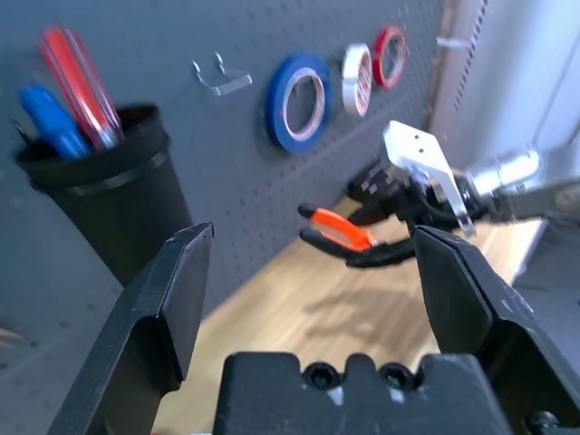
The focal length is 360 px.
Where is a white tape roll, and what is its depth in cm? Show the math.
Pixel: (357, 63)
Endpoints: (357, 44), (357, 114)
Size in pixels = 114 - 44 = 70 px
True size ≈ 9.0 cm
Distance = focal length * true size / size in pixels = 360 * 9.0 / 70 = 46.3 cm
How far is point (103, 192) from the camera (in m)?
0.188
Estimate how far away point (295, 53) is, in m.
0.406
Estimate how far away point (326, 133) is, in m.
0.523
